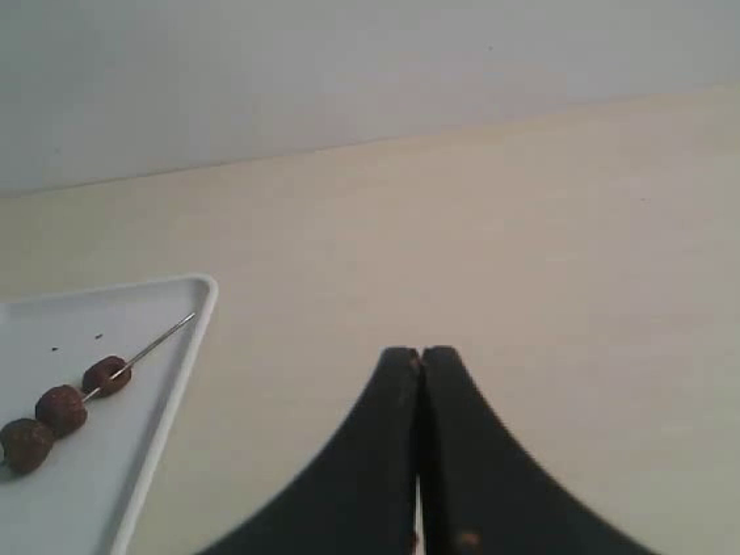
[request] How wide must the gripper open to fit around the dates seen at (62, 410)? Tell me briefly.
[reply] About 2.9 centimetres.
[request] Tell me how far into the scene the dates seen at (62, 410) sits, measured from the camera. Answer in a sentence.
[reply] It's 38.1 centimetres away.
